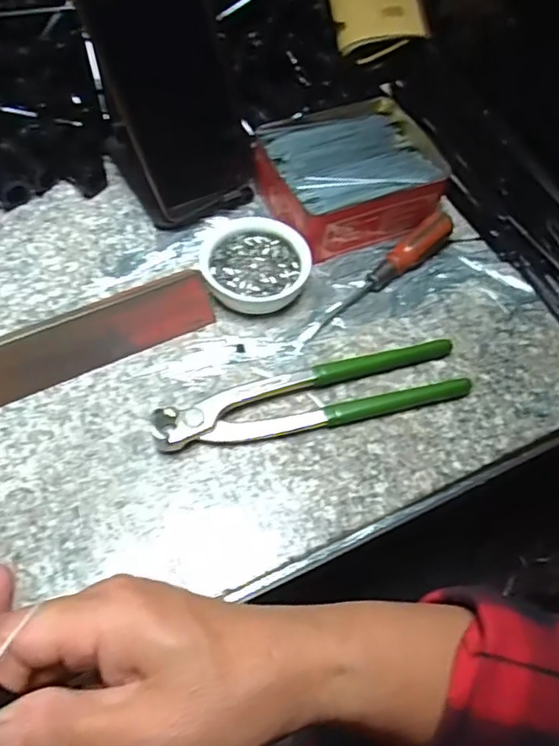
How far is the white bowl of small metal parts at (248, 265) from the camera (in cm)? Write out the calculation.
Edge pixels: (199, 265), (312, 265)
True size ≈ 7.8 cm
Size in the image = 312 − 199 = 113 px
Focal length ≈ 570 px
Depth = focal length × true size / size in the image = 570 × 7.8 / 113 = 39.3 cm
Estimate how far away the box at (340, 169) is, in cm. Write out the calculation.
Edge pixels: (263, 201), (436, 148)
True size ≈ 13.6 cm
Size in the image = √((436 − 263)² + (201 − 148)²) = 181 px
Depth = focal length × true size / size in the image = 570 × 13.6 / 181 = 42.8 cm
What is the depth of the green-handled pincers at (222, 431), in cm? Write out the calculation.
Edge pixels: (155, 444), (465, 378)
True size ≈ 19.8 cm
Size in the image = √((465 − 155)² + (444 − 378)²) = 317 px
Depth = focal length × true size / size in the image = 570 × 19.8 / 317 = 35.6 cm
